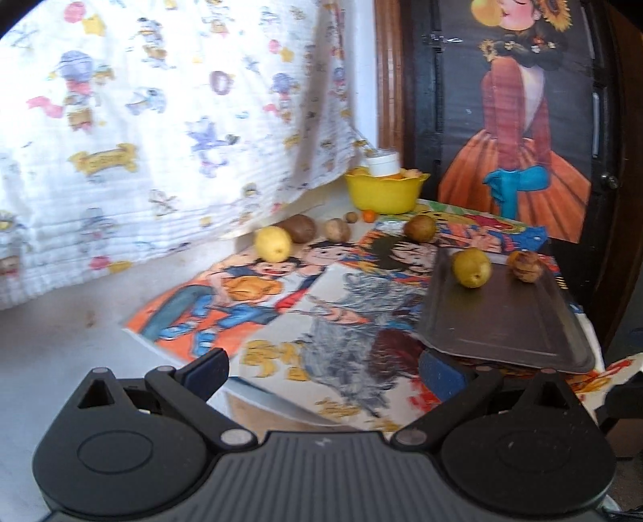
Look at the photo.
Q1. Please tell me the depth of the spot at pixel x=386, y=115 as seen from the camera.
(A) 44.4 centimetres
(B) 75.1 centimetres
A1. B

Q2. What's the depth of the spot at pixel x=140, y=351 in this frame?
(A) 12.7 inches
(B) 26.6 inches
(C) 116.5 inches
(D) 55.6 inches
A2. A

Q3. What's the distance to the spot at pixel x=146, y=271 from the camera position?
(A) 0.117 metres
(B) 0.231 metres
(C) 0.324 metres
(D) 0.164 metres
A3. C

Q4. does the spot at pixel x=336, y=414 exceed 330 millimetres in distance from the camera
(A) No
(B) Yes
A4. A

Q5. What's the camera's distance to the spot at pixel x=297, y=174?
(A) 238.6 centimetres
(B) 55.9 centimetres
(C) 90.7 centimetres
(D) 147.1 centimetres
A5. B

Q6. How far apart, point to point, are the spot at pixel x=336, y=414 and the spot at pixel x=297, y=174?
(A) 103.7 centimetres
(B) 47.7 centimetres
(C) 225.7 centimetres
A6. B

